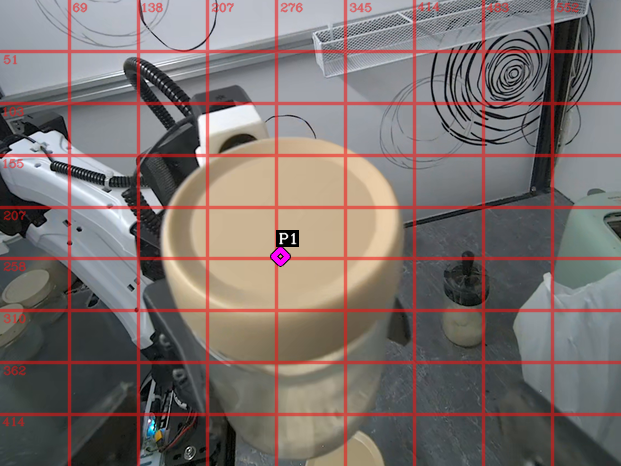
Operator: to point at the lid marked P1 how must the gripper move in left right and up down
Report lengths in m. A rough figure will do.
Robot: Left by 0.01 m, up by 0.02 m.
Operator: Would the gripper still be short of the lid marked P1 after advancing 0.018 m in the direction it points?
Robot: Yes.
